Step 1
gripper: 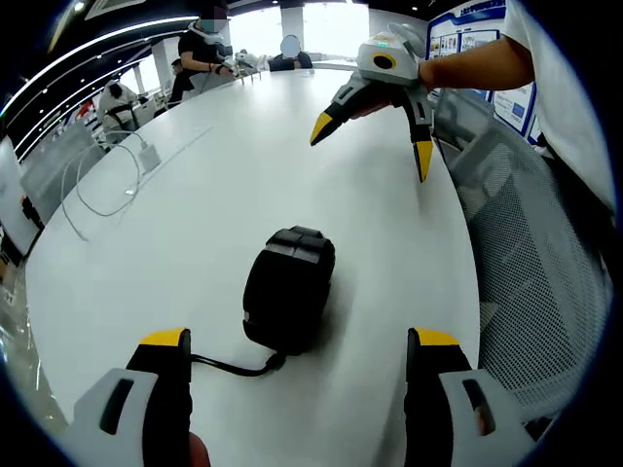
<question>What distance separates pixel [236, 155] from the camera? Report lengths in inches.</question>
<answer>approx. 14.1 inches</answer>
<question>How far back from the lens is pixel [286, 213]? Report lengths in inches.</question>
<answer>approx. 10.0 inches</answer>
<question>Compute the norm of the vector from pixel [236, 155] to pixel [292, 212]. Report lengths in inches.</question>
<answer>approx. 7.8 inches</answer>
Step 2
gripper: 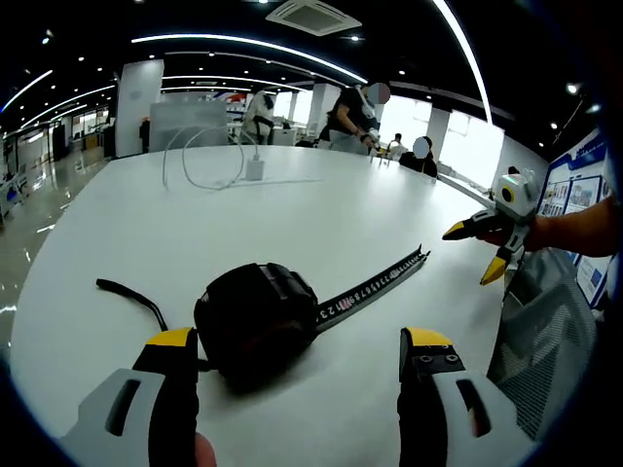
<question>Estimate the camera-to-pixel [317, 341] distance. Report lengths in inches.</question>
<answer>approx. 7.0 inches</answer>
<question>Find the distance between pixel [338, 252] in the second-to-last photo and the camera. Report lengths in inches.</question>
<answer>approx. 8.6 inches</answer>
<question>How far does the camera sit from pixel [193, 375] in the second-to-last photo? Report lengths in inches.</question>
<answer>approx. 5.3 inches</answer>
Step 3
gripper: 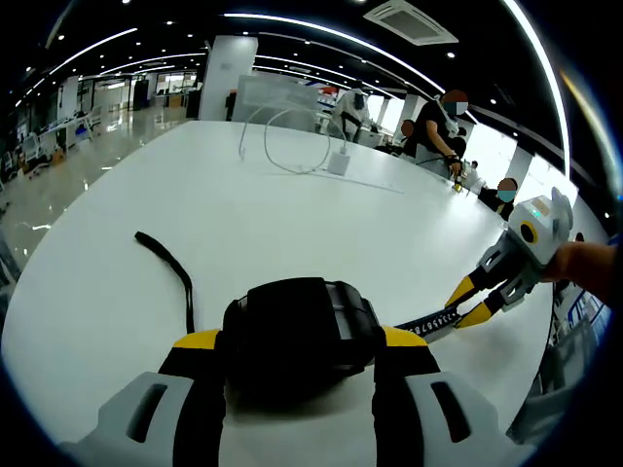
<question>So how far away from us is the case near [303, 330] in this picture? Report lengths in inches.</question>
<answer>approx. 2.8 inches</answer>
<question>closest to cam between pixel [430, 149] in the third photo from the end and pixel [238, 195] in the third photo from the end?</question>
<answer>pixel [430, 149] in the third photo from the end</answer>
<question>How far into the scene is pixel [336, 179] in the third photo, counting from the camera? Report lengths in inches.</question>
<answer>approx. 18.4 inches</answer>
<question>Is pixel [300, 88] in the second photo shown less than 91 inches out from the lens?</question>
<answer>no</answer>
